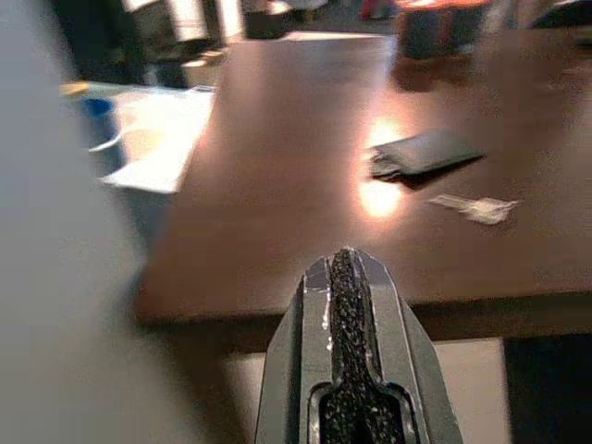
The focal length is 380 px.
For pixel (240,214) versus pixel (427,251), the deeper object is pixel (240,214).
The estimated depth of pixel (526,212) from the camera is 29.2 centimeters.
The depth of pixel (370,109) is 48.1 centimeters.
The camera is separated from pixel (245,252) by 27.6 centimeters.
